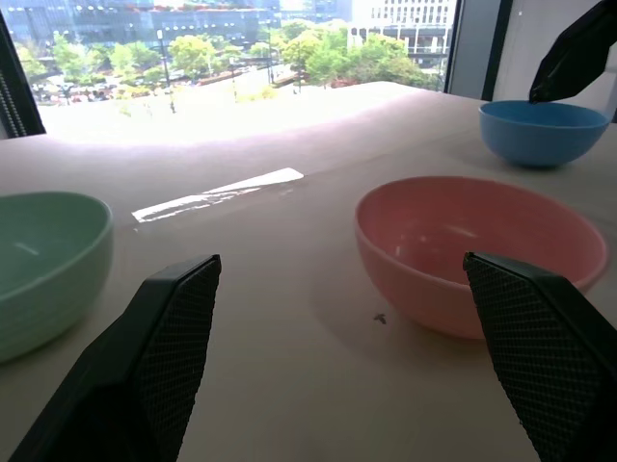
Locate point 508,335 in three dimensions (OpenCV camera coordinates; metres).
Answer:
(0.043, 0.022, 0.082)

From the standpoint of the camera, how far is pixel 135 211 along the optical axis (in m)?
0.35

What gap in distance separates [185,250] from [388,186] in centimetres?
15.9

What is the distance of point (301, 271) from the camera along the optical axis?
0.867ft

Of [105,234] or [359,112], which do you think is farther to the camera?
[359,112]

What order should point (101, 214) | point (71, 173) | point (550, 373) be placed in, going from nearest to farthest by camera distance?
point (550, 373) → point (101, 214) → point (71, 173)

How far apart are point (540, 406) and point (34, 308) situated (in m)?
0.21

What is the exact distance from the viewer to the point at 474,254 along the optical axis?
0.10 meters

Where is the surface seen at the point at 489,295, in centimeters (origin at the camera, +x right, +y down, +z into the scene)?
(4.3, 1.5, 9.0)

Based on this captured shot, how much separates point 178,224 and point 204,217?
24 millimetres

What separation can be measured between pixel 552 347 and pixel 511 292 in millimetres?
15

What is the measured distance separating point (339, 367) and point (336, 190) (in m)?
0.23

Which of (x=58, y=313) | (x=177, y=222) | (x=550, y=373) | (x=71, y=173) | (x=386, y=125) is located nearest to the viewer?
(x=550, y=373)

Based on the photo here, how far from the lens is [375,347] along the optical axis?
20.3 cm

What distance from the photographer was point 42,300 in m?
0.18

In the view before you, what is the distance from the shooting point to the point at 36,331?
0.626 ft

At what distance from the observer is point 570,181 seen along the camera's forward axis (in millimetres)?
406

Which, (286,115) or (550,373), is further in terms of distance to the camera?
(286,115)

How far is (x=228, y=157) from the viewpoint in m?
0.48

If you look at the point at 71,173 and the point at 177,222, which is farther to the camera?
the point at 71,173

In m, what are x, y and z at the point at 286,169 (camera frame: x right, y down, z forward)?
(-0.027, -0.073, 0.443)

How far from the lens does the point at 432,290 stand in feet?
0.56
